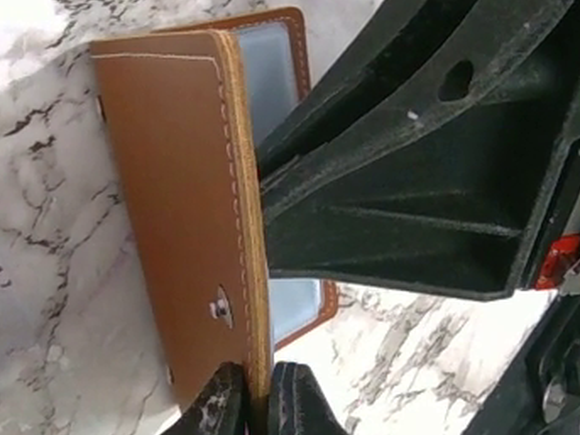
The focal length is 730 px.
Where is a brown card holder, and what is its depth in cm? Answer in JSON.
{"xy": [181, 100], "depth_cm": 13.2}
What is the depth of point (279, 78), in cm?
21.9
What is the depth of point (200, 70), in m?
0.121
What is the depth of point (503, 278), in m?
0.186
